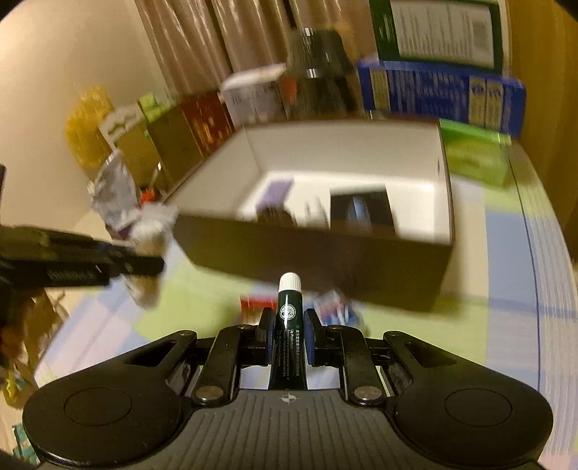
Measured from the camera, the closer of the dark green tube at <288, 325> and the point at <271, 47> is the dark green tube at <288, 325>.
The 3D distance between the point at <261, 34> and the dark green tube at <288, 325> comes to 1585 millimetres.
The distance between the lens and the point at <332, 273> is 267 millimetres.
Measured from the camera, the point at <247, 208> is 463 millimetres away.
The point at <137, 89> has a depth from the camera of 1427 millimetres.
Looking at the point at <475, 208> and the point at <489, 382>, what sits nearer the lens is the point at <489, 382>.
